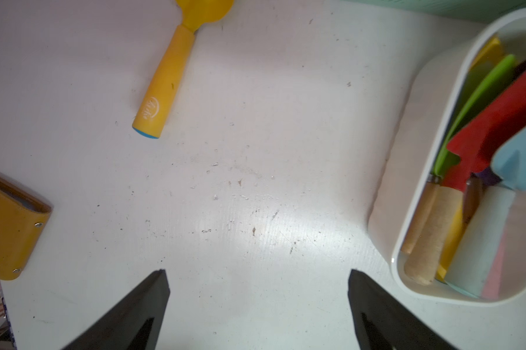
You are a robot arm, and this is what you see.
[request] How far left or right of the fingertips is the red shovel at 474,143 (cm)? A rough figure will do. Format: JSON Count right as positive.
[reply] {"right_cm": 20}
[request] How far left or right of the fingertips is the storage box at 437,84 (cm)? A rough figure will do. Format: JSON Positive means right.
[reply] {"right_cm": 16}
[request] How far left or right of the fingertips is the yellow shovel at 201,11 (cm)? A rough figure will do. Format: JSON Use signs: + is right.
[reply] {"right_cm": -5}
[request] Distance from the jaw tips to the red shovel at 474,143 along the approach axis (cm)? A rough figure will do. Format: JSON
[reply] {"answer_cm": 11}
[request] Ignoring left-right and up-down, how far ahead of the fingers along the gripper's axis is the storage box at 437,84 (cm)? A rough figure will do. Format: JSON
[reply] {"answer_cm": 12}
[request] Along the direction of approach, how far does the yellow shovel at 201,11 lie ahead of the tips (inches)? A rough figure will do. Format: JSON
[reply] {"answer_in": 6}
